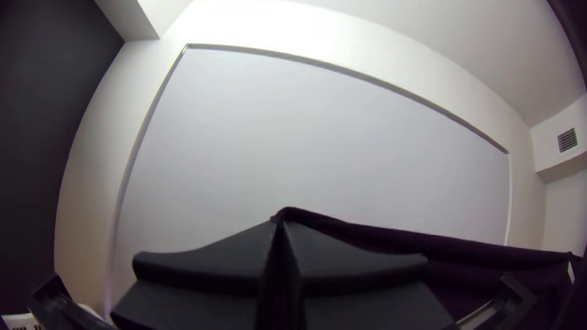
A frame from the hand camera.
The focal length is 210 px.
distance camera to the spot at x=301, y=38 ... 72 cm.
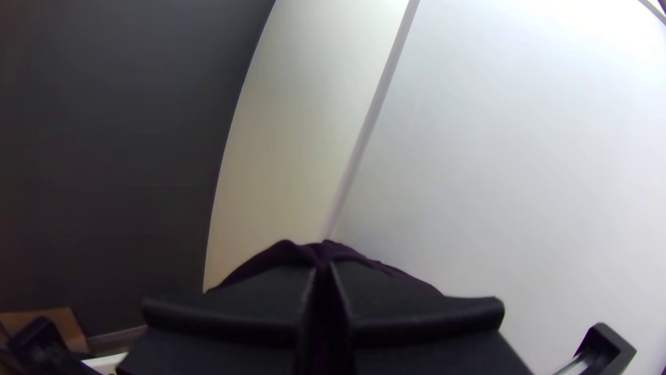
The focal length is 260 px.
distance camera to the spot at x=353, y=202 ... 64 cm.
